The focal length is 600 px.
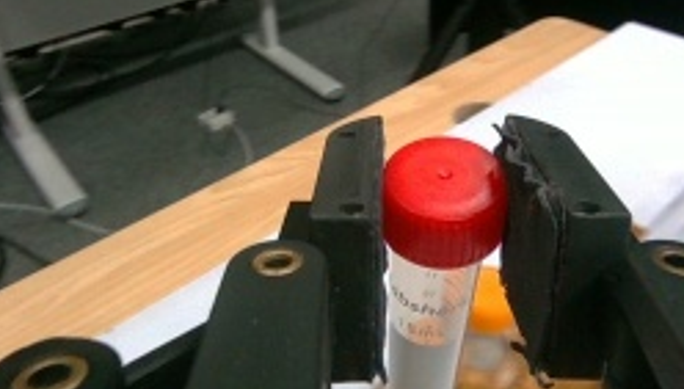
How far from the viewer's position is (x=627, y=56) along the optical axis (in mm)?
574

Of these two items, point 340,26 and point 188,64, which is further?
point 340,26

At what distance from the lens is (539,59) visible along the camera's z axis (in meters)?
0.620

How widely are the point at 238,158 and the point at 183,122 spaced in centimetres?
24.6

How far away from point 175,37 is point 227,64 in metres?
0.297

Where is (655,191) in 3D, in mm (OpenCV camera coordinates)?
(227, -2, 419)

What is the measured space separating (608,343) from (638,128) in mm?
463

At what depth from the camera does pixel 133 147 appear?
1.568 metres

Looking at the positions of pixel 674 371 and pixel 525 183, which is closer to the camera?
pixel 674 371

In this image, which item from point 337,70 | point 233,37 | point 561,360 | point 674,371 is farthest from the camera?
point 233,37

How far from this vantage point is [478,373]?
0.299 meters

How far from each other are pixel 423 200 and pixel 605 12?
1.384 m

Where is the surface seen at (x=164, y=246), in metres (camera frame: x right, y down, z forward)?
(-0.123, 0.036, 0.430)

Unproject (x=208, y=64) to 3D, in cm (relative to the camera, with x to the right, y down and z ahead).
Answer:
(-42.0, -41.2, 189.5)

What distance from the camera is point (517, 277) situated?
0.087 m

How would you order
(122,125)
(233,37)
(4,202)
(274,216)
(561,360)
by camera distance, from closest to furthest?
1. (561,360)
2. (274,216)
3. (4,202)
4. (122,125)
5. (233,37)

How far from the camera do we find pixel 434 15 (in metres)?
1.610

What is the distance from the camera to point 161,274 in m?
0.410

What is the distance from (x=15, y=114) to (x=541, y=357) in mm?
1666

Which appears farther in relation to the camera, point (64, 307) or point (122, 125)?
point (122, 125)

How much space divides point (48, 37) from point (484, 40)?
45.30 inches

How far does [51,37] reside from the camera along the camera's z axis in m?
1.552

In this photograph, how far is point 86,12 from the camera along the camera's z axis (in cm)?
157.1
